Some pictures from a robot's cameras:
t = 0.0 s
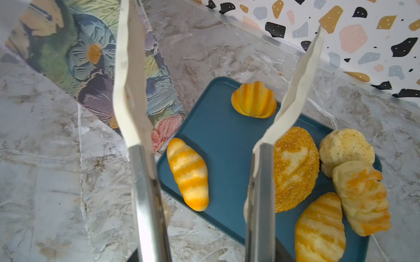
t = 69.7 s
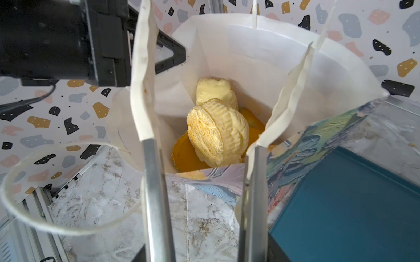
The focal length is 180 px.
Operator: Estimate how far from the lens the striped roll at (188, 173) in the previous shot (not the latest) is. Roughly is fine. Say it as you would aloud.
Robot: Thirty centimetres
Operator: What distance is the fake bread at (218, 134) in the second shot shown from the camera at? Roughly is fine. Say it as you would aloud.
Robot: Twenty centimetres
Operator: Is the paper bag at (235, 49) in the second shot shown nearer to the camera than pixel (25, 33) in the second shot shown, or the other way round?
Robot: Pixel (25, 33) in the second shot shown
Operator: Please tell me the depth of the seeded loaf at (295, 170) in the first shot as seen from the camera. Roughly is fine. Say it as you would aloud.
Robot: Twenty-eight centimetres
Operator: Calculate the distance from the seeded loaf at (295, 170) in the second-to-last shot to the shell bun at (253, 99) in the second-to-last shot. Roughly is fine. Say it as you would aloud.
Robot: Fourteen centimetres
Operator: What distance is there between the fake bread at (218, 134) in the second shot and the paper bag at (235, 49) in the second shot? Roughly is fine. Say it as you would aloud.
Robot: Eleven centimetres
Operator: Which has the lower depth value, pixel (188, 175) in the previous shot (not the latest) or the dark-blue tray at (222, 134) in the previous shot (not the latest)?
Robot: Pixel (188, 175) in the previous shot (not the latest)
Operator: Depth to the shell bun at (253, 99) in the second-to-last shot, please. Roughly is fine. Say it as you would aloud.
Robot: Thirty-five centimetres
